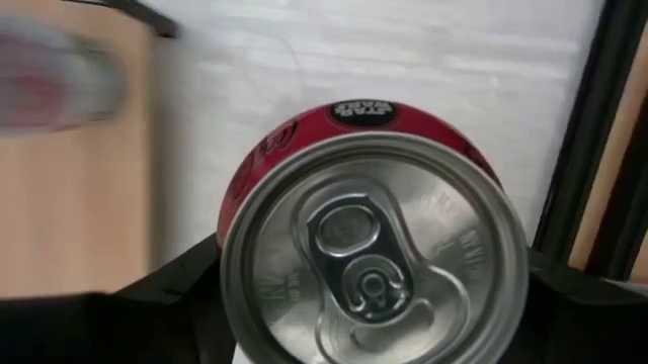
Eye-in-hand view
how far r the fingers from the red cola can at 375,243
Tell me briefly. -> Right now, the red cola can at 375,243 is 45 mm from the gripper tips.
